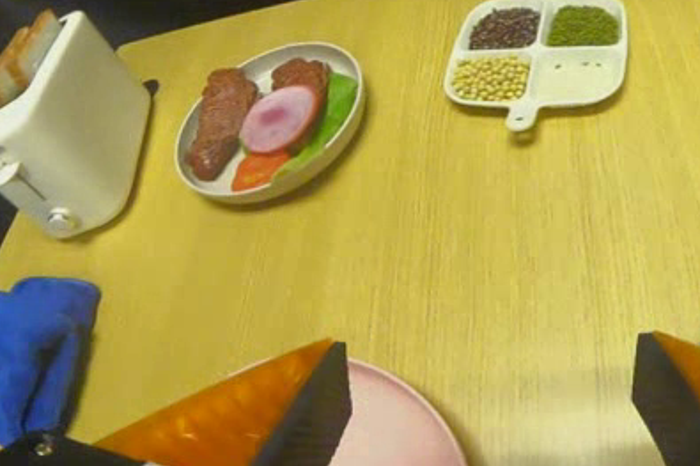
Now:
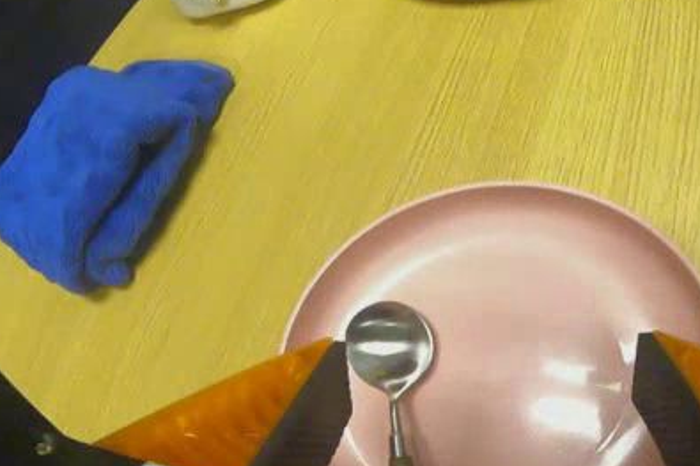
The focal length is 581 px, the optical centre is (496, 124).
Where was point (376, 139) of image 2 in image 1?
[208, 330]
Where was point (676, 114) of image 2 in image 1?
[418, 279]
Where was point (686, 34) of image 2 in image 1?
[425, 207]
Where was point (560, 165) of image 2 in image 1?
[338, 336]
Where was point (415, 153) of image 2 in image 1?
[236, 339]
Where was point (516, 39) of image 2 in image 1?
[296, 234]
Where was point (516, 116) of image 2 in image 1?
[301, 300]
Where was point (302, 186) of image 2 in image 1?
[164, 373]
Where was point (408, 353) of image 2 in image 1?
out of view
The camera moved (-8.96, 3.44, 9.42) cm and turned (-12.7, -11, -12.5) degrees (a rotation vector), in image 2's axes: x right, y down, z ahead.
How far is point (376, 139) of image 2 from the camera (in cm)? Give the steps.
Same point in image 1: (208, 330)
Lens distortion: too large to triangulate
Depth by eye ~ 33.3 cm
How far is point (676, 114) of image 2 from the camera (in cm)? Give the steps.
Same point in image 1: (418, 279)
Lens distortion: too large to triangulate
Depth by eye ~ 30.2 cm
